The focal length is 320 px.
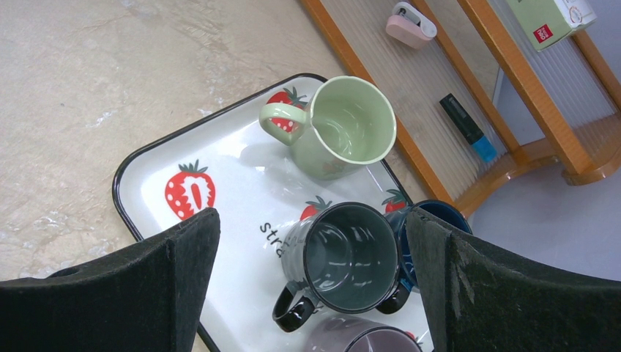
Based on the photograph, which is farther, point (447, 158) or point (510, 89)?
point (510, 89)

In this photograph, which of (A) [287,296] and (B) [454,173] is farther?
(B) [454,173]

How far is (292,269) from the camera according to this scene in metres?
0.285

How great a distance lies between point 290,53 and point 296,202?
18.6cm

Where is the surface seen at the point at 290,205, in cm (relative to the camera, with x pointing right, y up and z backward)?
(-2.8, -2.6, -34.4)

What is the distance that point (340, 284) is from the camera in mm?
332

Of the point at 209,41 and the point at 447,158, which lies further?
the point at 447,158

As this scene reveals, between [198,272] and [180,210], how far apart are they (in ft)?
0.661

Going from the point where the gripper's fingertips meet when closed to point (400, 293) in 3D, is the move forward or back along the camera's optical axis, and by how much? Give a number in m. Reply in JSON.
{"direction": "forward", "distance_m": 0.131}

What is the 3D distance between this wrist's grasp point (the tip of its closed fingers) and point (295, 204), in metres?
0.198

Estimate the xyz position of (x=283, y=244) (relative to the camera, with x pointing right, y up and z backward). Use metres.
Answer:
(-0.033, -0.064, -0.325)

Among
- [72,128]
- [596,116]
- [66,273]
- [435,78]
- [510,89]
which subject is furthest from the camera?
[510,89]

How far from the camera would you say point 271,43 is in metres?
0.383

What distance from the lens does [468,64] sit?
494 mm

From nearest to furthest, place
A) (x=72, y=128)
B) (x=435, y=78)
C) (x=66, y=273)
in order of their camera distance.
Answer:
(x=66, y=273)
(x=72, y=128)
(x=435, y=78)

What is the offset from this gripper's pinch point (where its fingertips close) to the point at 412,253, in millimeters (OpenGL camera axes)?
(45, -17, 7)

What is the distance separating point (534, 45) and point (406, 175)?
18.9 cm

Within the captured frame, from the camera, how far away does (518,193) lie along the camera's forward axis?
1.435ft

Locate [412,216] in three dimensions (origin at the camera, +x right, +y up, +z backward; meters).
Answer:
(0.043, -0.016, -0.142)

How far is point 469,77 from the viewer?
0.466m

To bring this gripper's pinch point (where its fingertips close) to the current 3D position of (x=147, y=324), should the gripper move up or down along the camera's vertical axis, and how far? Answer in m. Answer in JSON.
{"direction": "down", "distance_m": 0.024}

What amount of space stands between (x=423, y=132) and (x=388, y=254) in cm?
21.3

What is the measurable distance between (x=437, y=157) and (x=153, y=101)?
352mm

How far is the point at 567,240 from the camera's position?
35.1 cm

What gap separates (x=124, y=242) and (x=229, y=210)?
0.097 meters

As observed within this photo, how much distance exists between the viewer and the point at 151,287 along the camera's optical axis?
0.088 meters

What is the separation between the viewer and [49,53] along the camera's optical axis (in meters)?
0.296
